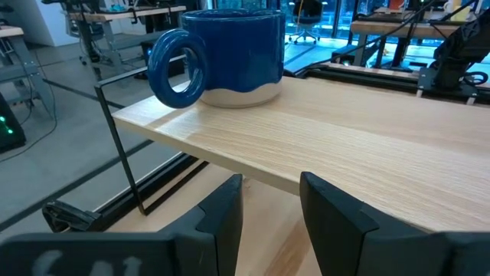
### Estimate how far the blue mug located at x=230, y=54 sits to the left or right of the gripper tips. (Unit: millimeters) Reply in plain English.
I need to move sideways to line up with the blue mug located at x=230, y=54, and the move is 26 millimeters to the left.

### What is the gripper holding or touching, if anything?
The gripper doesn't appear to be holding anything; its fingers are open and apart.

### How far does the hand have to reach forward to get level with the blue mug located at x=230, y=54? (Unit: millimeters) Reply in plain English.
The remaining forward travel before the fingers are even with the blue mug located at x=230, y=54 is 144 millimeters.

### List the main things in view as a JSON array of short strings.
["blue mug", "wooden board", "black gripper fingers", "black metal frame", "tables", "chair", "windows", "floor"]

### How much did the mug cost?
Can't tell from the photo.

### For alignment with the blue mug located at x=230, y=54, how much vertical motion in the tool frame does the gripper need? (Unit: millimeters) Reply in plain English.
Seen from the wrist camera, the blue mug located at x=230, y=54 sits off the gripper axis vertically, at 52 millimeters up.

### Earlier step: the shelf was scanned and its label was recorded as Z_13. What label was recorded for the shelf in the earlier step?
The label recorded for the shelf was Z_13.

